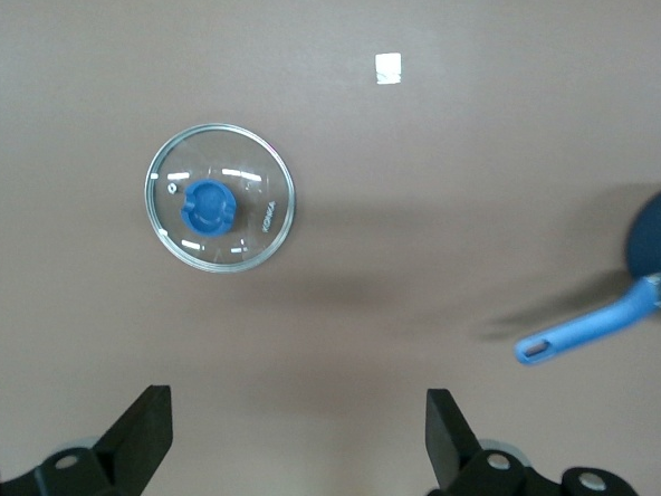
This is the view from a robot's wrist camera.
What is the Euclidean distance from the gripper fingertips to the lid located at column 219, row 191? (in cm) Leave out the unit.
34.1
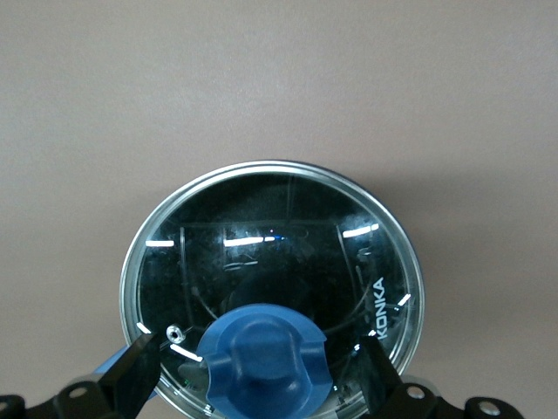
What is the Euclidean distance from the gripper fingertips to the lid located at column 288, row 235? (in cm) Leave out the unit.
5.6
